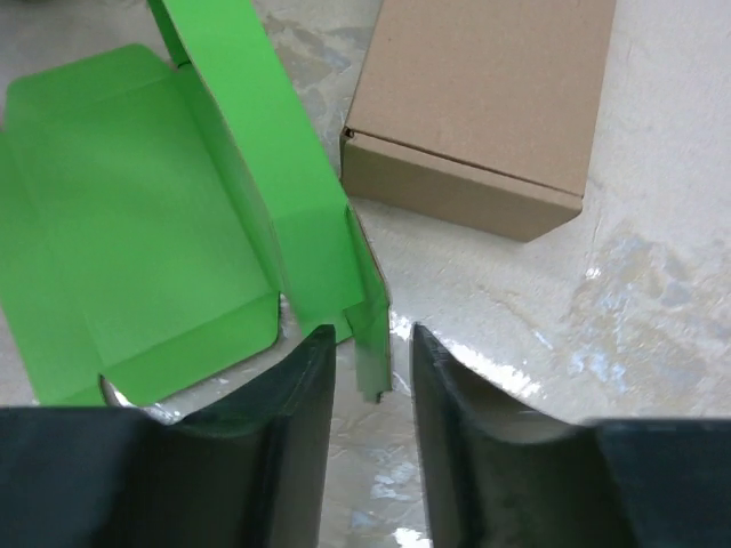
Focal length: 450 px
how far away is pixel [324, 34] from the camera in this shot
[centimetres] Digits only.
22.3
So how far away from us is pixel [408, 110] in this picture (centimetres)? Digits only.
16.2
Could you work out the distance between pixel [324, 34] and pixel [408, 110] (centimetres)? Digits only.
9.4
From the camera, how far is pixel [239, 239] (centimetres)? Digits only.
20.0
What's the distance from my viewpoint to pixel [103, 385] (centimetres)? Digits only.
18.4
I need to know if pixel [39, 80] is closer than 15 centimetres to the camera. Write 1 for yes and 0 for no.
0
